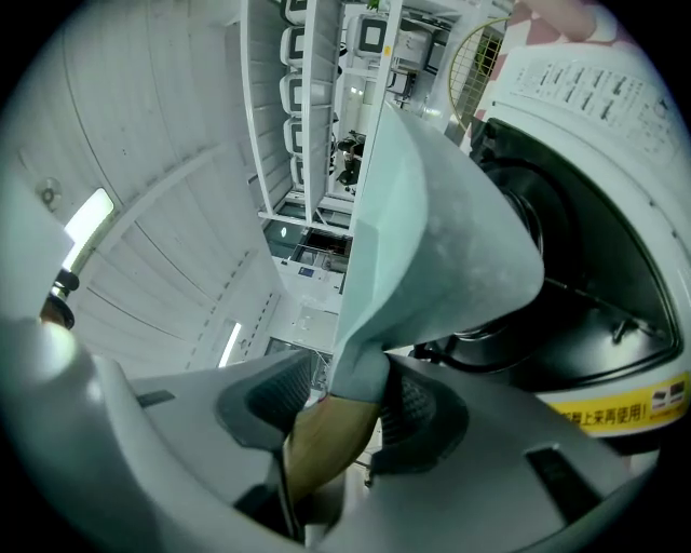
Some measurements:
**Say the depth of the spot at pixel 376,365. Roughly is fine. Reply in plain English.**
Estimated at 7 cm.

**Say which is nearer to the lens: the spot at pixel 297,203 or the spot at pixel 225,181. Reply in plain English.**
Going with the spot at pixel 225,181.

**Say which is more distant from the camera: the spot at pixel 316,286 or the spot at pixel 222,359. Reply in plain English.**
My answer is the spot at pixel 316,286.

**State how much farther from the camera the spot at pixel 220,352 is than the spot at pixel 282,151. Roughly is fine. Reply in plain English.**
Roughly 109 cm farther from the camera.

